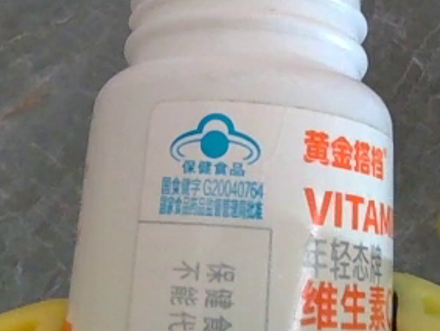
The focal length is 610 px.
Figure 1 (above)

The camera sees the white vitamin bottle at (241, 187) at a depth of 6.7 centimetres.
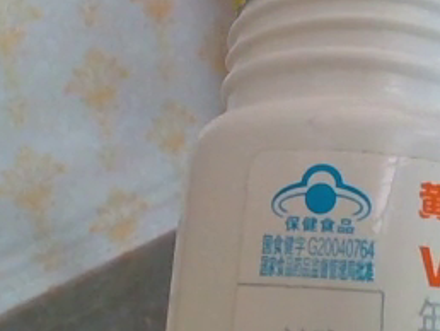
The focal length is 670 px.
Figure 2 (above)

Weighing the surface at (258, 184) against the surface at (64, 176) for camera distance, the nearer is the surface at (258, 184).
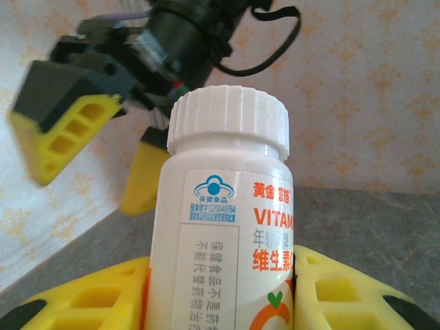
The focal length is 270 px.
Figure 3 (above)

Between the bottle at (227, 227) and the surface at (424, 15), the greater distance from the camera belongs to the surface at (424, 15).
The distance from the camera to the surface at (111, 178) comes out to 64.9 centimetres.
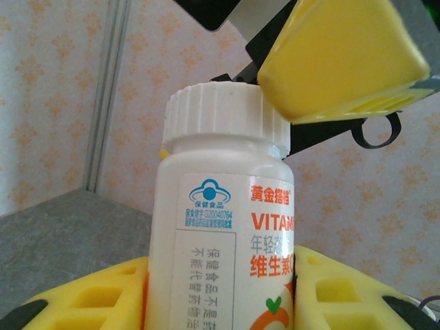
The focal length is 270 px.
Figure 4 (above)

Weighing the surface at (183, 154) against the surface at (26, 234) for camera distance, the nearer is the surface at (183, 154).
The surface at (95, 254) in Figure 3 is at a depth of 50.4 centimetres.
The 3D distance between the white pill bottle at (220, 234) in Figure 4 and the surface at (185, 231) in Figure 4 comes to 0.9 centimetres.
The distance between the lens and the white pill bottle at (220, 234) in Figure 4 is 6.4 centimetres.
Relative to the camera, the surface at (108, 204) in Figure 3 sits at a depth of 64.1 centimetres.
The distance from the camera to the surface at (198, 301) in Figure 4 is 6.2 centimetres.
